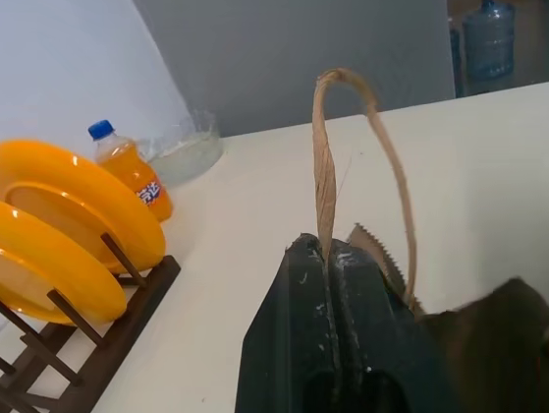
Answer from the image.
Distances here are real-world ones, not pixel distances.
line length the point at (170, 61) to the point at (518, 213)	26.2 inches
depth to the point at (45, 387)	14.7 inches
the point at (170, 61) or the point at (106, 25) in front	the point at (106, 25)
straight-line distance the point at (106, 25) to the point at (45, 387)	22.0 inches
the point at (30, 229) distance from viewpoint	11.5 inches
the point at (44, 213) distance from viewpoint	14.4 inches
